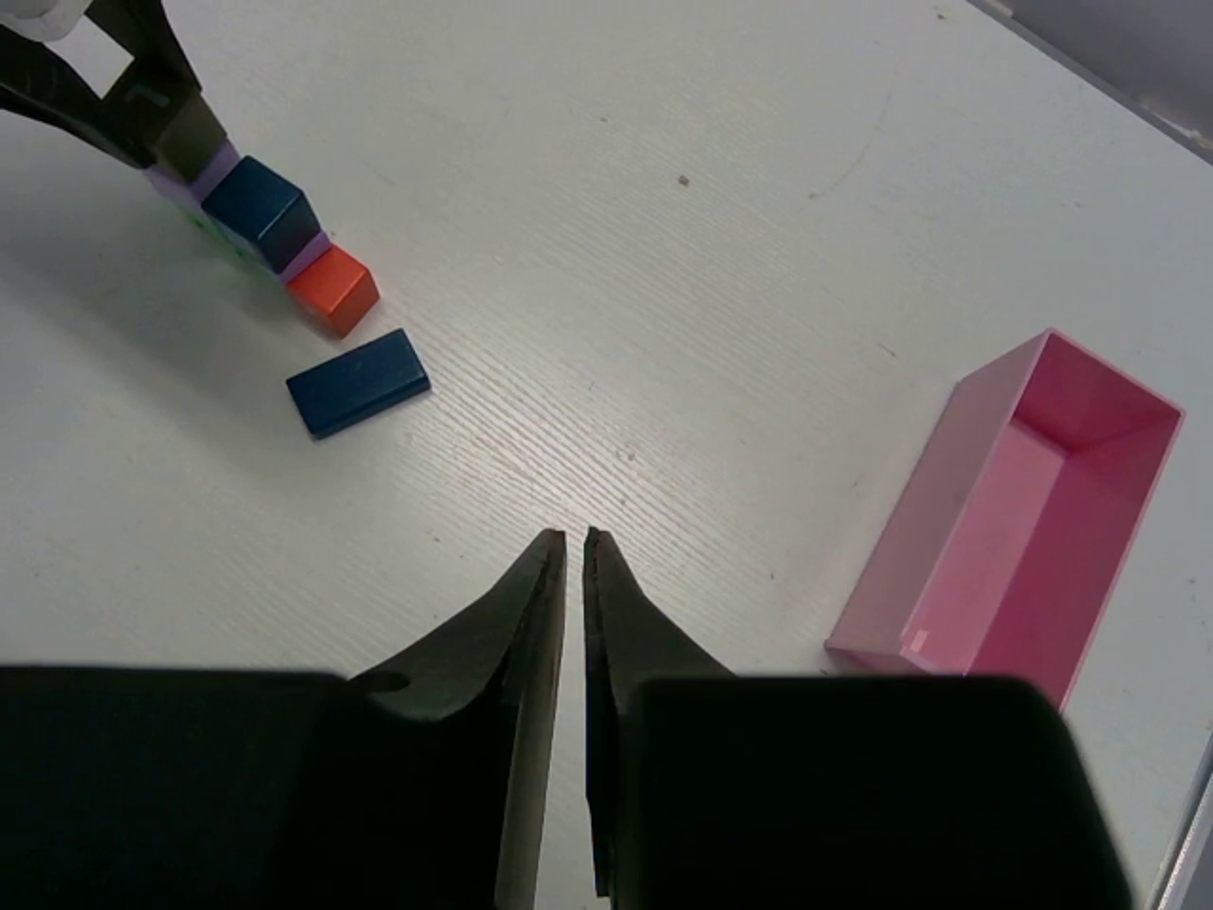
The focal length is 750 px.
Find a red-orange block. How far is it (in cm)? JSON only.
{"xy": [334, 289], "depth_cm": 34.0}
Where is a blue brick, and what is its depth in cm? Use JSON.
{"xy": [361, 383], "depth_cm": 34.8}
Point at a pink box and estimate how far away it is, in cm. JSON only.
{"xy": [999, 554], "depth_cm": 38.2}
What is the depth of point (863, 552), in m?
0.375
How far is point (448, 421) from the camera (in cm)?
36.3
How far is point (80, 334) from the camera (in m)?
0.351
